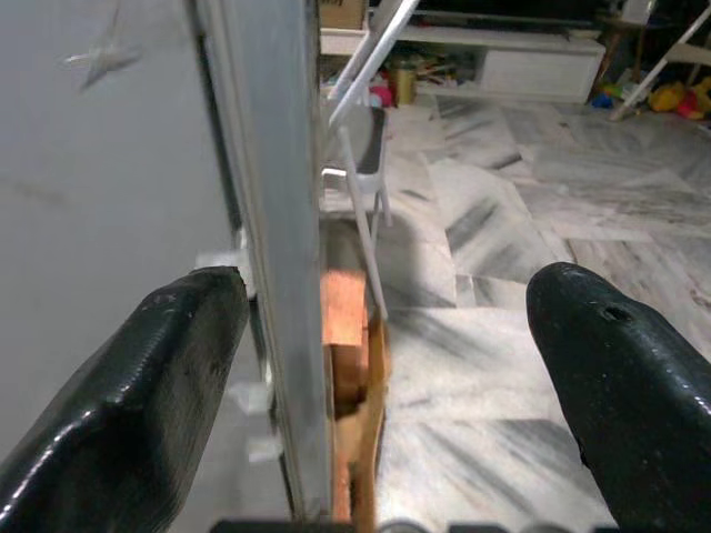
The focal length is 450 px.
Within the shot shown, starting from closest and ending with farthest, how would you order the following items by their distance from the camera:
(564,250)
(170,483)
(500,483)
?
(170,483) < (500,483) < (564,250)

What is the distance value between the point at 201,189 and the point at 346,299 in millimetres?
687

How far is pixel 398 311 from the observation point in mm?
1114

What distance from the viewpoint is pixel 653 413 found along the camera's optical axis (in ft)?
0.202

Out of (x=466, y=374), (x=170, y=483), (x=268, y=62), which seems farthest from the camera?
(x=466, y=374)

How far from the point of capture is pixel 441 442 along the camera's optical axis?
87.2cm

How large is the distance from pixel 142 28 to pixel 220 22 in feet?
0.086

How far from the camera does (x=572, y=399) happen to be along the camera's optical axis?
0.082 m

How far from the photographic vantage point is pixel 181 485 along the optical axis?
7.1 centimetres

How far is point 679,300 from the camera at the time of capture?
1214 millimetres

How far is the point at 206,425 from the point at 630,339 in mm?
72

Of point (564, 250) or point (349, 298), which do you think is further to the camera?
point (564, 250)

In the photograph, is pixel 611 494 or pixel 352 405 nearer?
pixel 611 494

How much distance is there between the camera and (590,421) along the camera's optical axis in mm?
76

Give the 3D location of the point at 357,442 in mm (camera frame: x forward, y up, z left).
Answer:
(832, -324, 3)

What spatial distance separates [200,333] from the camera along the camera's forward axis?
7.5cm

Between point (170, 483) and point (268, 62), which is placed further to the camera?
point (268, 62)

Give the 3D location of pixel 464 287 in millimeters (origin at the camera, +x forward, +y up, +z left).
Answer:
(1197, -56, -280)

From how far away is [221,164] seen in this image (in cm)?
19.2

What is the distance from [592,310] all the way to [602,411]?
0.016 meters

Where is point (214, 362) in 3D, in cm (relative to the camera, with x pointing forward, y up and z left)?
(8.2, -1.8, 2.6)

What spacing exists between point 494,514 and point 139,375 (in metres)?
0.877

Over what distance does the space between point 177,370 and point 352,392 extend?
85.1cm
